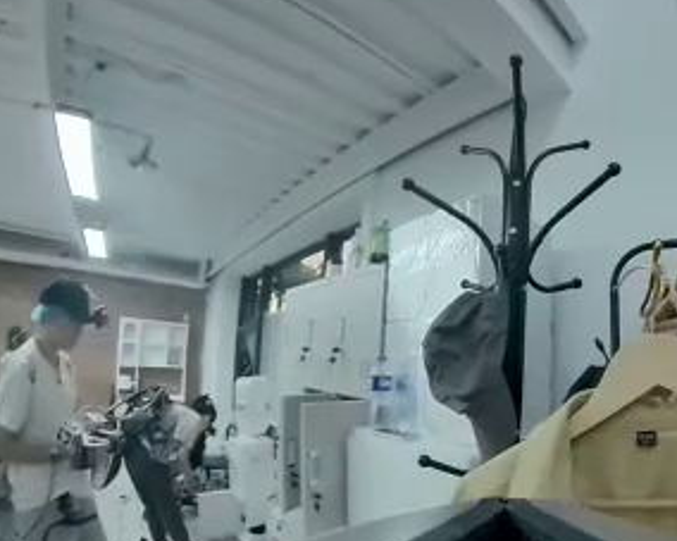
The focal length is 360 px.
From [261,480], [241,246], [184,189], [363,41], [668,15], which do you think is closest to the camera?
[668,15]

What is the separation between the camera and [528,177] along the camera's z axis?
0.595 metres

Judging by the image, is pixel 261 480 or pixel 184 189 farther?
pixel 184 189

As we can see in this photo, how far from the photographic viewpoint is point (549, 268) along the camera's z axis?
103.4 cm

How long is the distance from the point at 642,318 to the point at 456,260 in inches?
23.48

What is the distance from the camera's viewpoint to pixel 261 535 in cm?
245.0

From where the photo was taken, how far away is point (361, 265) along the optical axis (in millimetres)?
1464

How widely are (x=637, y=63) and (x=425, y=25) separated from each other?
0.906m

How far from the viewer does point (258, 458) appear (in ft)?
8.848

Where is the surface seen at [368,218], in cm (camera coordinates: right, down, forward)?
(17.9, -33.3, 234.8)

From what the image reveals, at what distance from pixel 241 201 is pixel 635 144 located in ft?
11.079

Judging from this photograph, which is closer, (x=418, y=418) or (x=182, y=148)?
(x=418, y=418)

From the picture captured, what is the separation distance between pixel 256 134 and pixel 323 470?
2195mm

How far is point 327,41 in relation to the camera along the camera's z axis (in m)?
1.664

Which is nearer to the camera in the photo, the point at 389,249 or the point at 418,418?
the point at 418,418

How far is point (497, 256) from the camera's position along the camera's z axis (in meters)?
0.566

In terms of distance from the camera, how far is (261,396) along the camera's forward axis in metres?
2.931

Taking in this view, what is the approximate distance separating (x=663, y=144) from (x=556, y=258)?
55.3 centimetres

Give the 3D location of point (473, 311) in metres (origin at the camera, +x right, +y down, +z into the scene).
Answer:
(0.209, 0.063, 0.543)

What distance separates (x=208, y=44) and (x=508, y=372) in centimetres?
203.5

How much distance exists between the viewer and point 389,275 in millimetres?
1247

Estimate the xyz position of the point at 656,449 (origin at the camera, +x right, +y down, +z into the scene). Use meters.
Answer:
(0.258, 0.152, 0.197)

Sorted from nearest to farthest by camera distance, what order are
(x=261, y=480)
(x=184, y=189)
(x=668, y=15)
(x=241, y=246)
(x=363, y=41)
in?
(x=668, y=15) < (x=363, y=41) < (x=261, y=480) < (x=184, y=189) < (x=241, y=246)
